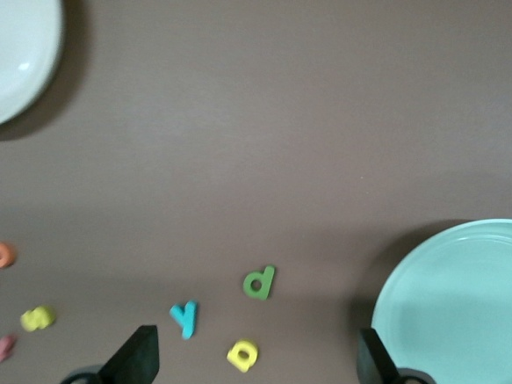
Q: lateral offset of the blue plate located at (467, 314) from the end effector's fingertips. -> Best guess: 6.9 inches to the right.
In the direction the gripper is pointing, how far off is the blue plate? -> 5.1 inches forward.
